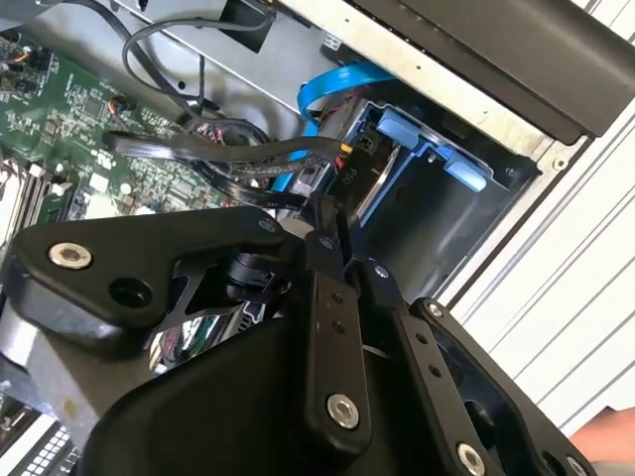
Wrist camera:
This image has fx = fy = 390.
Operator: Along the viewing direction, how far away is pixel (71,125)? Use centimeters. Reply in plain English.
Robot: Pixel (71,125) appears at a camera distance of 30.4 centimeters.
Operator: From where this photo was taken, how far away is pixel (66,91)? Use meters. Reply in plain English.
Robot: The camera is separated from pixel (66,91) by 0.296 meters.
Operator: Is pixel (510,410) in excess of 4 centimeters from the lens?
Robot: yes
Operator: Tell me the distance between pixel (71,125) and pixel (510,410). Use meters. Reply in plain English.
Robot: Pixel (71,125) and pixel (510,410) are 0.343 meters apart.
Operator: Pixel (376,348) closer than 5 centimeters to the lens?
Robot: no
